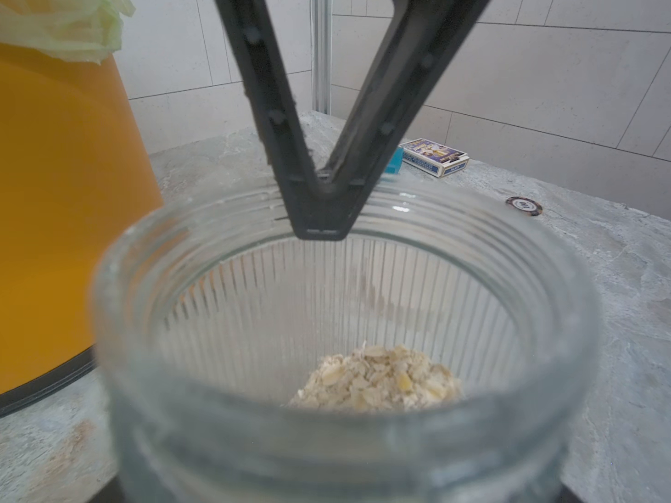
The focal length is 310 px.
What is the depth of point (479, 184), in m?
0.414
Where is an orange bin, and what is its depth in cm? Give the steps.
Pixel: (30, 176)
Edge pixels: (34, 50), (34, 391)
Size in the image = 391 − 50 = 341 px
Real size ≈ 17.4 cm
Depth = focal length × real size ÷ size in the image = 310 × 17.4 ÷ 341 = 15.8 cm
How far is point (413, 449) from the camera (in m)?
0.072
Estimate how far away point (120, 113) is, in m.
0.196
